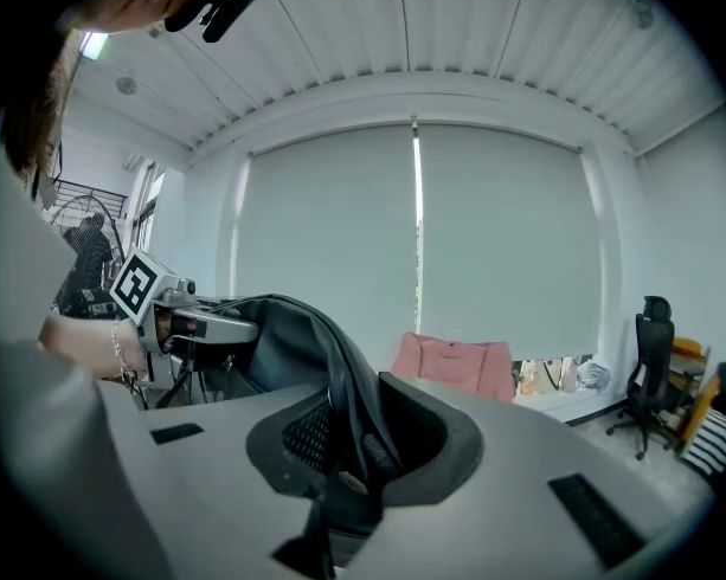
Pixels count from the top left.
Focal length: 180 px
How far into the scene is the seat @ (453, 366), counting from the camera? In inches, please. 35.4 in
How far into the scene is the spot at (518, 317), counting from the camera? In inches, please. 40.6 in
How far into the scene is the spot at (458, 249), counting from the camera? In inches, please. 44.2 in
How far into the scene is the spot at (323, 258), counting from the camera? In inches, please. 53.0 in
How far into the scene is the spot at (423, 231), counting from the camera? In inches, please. 46.2 in
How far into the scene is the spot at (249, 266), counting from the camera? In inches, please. 60.2 in
